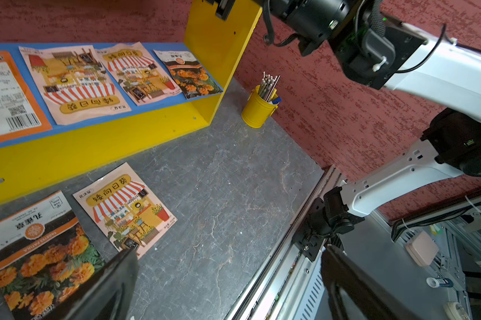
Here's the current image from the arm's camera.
**Question:** Which lateral direction should the shop-front packet at pixel (125, 209) be displaced in so that it is horizontally centred in the frame, the camera remaining stationary?
**Answer:** Right

**Question:** Would the marigold packet at pixel (36, 244) remain out of reach after the fingertips travel 10 inches straight toward it?
**Answer:** Yes

